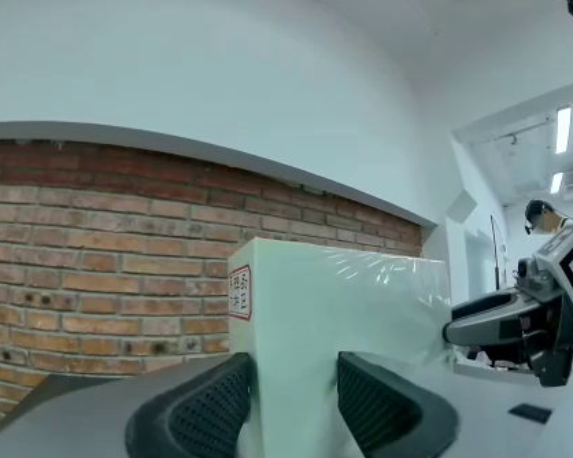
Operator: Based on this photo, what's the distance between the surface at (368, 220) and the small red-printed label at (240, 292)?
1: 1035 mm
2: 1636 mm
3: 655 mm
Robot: 1
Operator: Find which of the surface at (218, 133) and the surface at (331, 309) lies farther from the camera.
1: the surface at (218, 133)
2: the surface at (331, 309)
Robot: 1
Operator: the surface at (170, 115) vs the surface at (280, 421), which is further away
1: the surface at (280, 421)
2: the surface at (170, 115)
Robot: 2
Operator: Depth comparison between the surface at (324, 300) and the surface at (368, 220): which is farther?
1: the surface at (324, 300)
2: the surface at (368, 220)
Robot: 2
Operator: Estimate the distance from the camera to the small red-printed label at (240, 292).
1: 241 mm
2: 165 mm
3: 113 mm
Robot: 3
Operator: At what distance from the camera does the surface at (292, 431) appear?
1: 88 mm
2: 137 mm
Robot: 1
